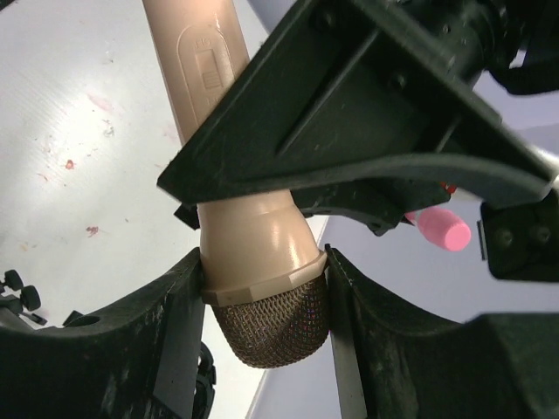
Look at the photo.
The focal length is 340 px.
* **camera-to-point at column 210, row 183 distance:** 10.5 centimetres
* **the point at column 369, row 386 depth value:** 7.7 centimetres
* **the point at column 9, row 231 distance from lens:** 40.1 centimetres
